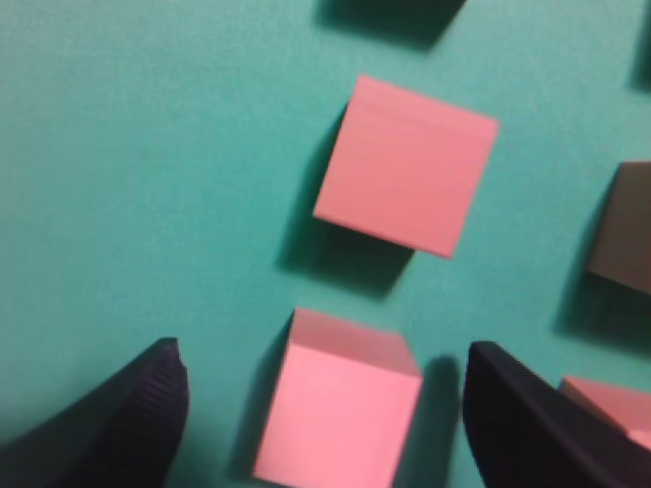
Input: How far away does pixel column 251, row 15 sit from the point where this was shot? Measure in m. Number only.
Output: 0.125
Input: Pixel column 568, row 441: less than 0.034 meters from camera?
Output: No.
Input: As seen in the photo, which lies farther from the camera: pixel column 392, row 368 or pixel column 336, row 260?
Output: pixel column 336, row 260
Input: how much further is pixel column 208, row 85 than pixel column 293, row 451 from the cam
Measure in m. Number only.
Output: 0.021
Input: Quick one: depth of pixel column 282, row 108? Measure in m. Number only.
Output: 0.127
